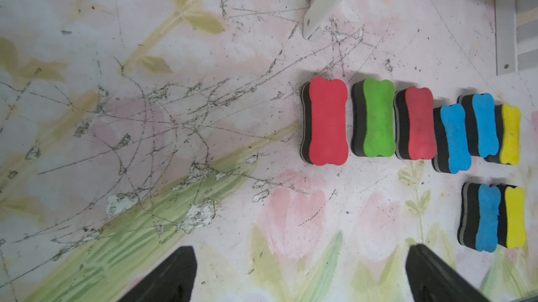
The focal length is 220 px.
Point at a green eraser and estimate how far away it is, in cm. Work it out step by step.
Position in the image: (373, 94)
Edges: (373, 78), (373, 156)
Span in pixels = 156 - 78 = 78 px
True span ≈ 6.9 cm
Distance from the camera = focal length × true span / span in pixels = 220 × 6.9 / 78 = 19.5 cm
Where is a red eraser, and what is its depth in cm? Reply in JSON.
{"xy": [326, 151], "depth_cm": 19.2}
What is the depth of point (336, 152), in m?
0.196
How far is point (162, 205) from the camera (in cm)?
16.7
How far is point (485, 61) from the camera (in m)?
0.303
